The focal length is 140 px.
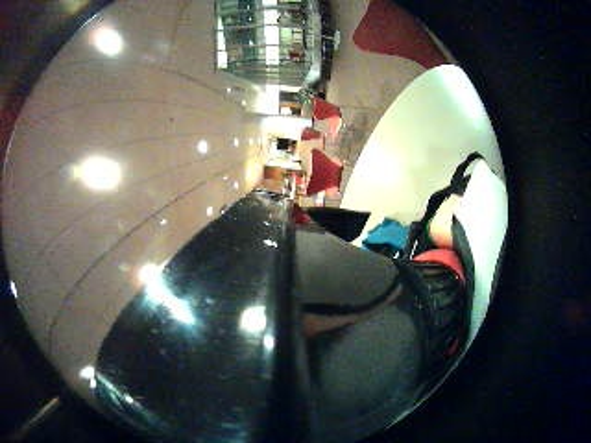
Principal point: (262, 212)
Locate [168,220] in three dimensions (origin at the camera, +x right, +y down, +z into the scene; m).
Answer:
(-1.693, 0.161, 2.314)

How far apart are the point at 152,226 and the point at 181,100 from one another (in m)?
2.345

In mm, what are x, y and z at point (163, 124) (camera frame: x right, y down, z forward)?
(-1634, -1448, 1825)

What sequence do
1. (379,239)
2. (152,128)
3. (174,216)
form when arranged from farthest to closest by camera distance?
(174,216) > (152,128) > (379,239)

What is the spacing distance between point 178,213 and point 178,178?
2.204ft

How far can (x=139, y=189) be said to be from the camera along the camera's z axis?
65.12 inches

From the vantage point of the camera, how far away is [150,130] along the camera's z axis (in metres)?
1.623

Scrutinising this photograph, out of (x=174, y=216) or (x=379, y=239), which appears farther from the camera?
(x=174, y=216)

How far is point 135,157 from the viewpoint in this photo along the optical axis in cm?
149.7

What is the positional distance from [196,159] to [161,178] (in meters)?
1.001

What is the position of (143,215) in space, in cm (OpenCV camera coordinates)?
(-179.7, 5.0, 176.3)

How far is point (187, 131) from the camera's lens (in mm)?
2397

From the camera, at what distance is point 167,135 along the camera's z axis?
1.964 metres

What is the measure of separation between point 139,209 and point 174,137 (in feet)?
4.574

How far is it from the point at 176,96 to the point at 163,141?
2.974 ft

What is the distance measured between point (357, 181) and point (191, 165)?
9.847 feet

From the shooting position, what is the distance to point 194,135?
2610 millimetres

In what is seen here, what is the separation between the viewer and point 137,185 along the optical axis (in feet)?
5.291

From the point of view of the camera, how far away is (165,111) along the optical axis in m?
1.769

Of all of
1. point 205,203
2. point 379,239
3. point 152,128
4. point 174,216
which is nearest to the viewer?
point 379,239

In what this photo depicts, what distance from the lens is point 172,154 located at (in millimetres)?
2178

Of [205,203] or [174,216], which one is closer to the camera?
[174,216]
